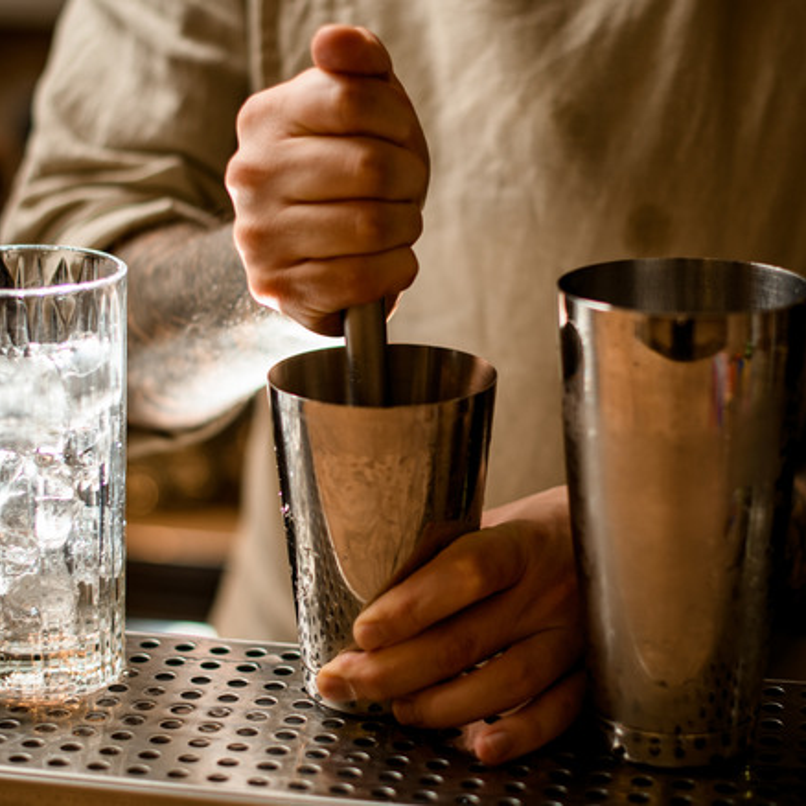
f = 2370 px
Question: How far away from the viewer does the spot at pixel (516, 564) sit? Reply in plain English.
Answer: Estimated at 0.905 m.

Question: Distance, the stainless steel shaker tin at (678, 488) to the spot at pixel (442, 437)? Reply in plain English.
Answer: It comes to 0.091 m.

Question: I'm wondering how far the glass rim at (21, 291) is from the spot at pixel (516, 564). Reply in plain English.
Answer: About 0.213 m apart.

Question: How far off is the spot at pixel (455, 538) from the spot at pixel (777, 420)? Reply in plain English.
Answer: 0.136 m or so.

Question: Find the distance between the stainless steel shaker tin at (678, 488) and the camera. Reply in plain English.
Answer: Around 0.831 m.

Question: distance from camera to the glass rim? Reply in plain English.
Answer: Around 0.883 m.

